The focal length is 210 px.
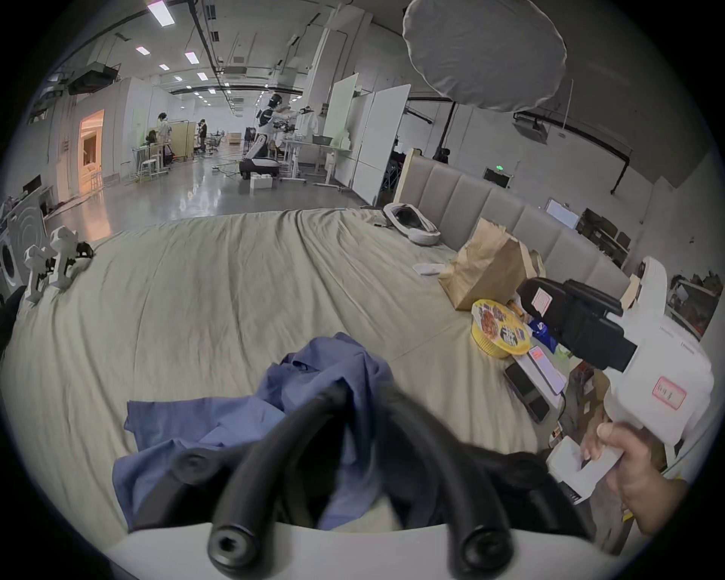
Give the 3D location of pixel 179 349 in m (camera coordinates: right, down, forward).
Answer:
(-0.281, 0.089, 0.244)

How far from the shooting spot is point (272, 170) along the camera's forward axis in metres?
2.961

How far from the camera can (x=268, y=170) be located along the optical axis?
2929mm

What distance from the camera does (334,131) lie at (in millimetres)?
3144

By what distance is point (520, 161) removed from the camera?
4.280m

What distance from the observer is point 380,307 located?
0.442m

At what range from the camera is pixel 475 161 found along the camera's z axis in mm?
5557

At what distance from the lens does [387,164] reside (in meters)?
2.413

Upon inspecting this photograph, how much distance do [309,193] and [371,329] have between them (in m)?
2.929

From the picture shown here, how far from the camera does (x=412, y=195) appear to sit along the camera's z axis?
107.8cm

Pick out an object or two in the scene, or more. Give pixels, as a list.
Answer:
- shirt (243, 417)

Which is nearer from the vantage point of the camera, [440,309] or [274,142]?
[440,309]

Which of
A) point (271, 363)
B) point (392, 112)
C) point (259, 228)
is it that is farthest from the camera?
point (392, 112)

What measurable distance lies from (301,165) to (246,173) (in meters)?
1.951

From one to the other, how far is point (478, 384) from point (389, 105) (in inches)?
127.30

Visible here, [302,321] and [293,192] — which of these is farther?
[293,192]

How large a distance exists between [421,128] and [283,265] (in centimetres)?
882.1

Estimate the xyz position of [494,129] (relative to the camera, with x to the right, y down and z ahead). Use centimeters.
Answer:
(416.3, -508.8, 462.5)
